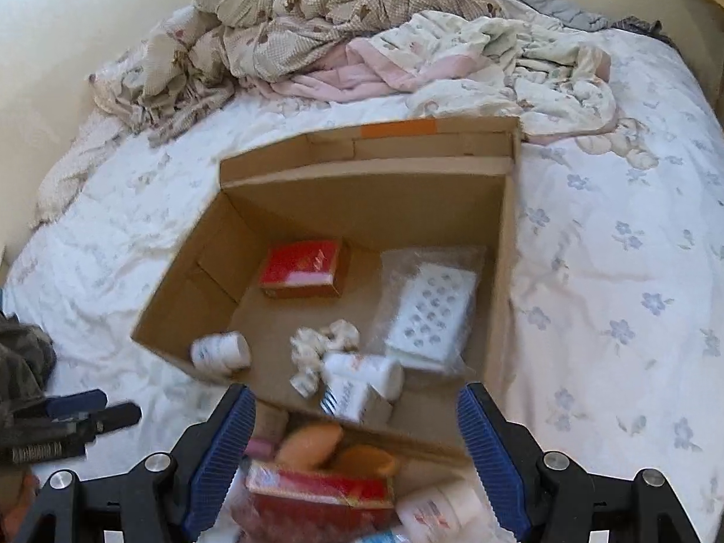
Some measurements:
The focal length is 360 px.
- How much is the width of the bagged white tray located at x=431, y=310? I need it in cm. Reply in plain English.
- For the bagged white tray located at x=431, y=310, the width is 7.9 centimetres.
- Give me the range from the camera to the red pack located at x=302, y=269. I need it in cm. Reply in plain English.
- The distance from the camera to the red pack located at x=302, y=269 is 35.1 centimetres.
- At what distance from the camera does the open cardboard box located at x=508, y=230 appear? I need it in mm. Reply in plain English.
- The open cardboard box located at x=508, y=230 sits 210 millimetres from the camera.
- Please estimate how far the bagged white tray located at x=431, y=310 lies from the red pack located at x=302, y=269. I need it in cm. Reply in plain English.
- The 3D distance between the bagged white tray located at x=431, y=310 and the red pack located at x=302, y=269 comes to 13.5 centimetres.
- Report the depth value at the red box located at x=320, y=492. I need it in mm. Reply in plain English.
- The red box located at x=320, y=492 lies at roughly 194 millimetres from the camera.
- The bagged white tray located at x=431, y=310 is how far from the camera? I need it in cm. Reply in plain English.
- Measured from the camera, the bagged white tray located at x=431, y=310 is 28.5 centimetres away.
